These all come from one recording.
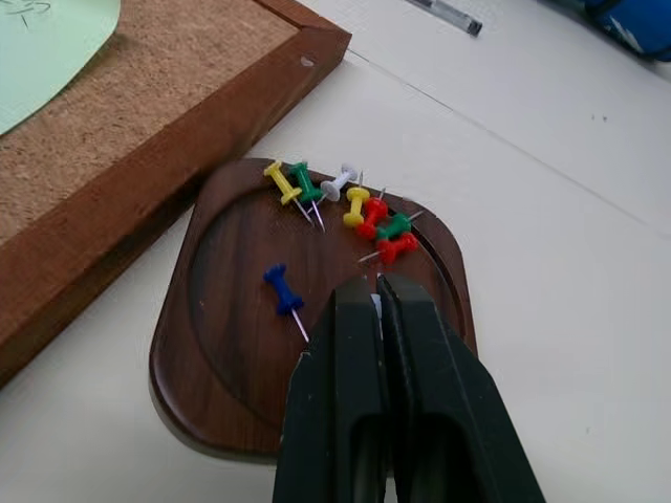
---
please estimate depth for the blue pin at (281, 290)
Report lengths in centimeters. 11.9 centimetres
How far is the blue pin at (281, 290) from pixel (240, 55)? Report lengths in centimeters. 10.5 centimetres
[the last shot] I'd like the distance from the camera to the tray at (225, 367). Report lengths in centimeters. 10.3 centimetres
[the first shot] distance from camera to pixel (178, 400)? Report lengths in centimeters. 9.5 centimetres
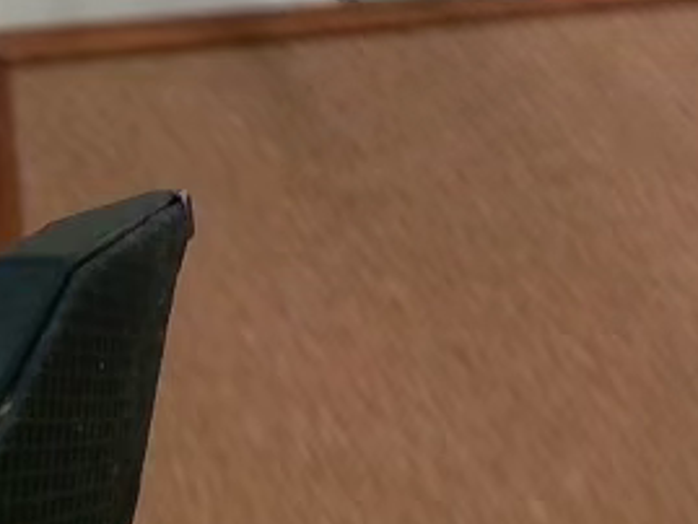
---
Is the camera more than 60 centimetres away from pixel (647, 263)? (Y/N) N
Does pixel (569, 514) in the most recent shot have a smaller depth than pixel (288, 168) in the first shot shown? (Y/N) N
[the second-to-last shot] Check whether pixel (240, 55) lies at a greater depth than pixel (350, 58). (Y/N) N
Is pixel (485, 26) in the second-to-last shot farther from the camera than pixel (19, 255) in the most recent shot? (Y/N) Y
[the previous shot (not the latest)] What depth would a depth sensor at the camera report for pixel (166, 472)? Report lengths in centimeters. 9.1 centimetres
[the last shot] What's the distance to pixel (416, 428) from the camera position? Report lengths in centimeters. 23.2 centimetres
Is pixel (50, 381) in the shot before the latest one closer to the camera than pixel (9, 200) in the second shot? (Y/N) Y
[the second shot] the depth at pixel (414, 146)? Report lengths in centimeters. 29.4 centimetres
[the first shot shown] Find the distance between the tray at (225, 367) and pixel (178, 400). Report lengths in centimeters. 1.3 centimetres
